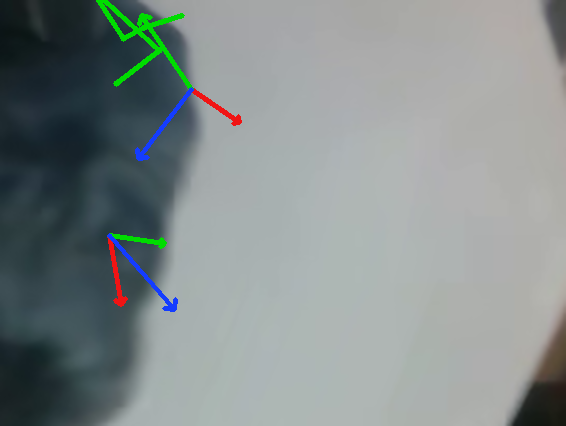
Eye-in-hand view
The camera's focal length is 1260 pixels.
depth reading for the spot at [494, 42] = 0.528 meters
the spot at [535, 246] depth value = 0.611 meters
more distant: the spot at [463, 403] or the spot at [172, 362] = The spot at [463, 403]
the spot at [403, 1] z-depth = 0.466 meters
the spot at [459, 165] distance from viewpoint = 0.530 meters
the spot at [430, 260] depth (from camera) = 0.529 meters
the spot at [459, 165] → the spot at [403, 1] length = 0.090 meters
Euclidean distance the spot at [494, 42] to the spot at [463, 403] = 0.167 meters
